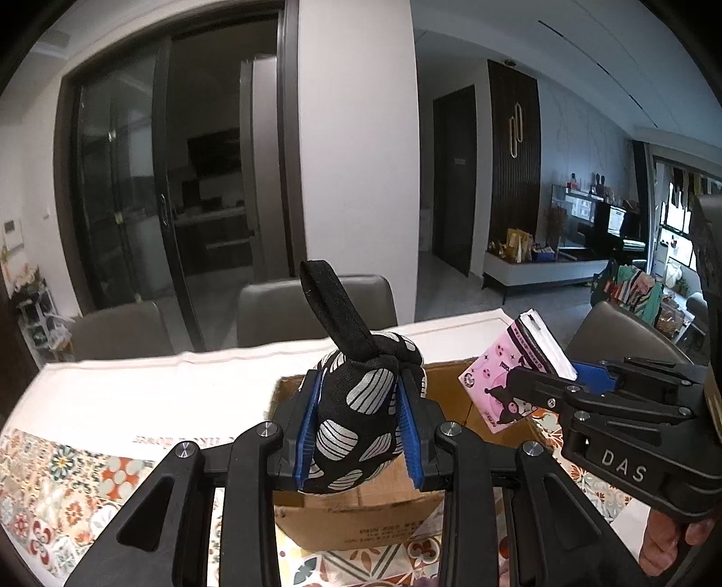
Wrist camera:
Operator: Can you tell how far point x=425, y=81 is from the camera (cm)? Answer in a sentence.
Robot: The distance between the lens and point x=425, y=81 is 252.9 cm.
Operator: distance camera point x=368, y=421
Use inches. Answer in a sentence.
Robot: The distance from the camera to point x=368, y=421 is 3.5 in.
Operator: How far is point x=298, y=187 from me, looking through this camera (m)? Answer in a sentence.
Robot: In this image, the depth of point x=298, y=187 is roughly 1.180 m.
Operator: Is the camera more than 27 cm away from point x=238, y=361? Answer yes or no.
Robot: yes
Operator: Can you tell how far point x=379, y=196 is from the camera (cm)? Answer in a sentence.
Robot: In this image, the depth of point x=379, y=196 is roughly 127.9 cm.
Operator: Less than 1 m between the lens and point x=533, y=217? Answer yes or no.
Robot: no
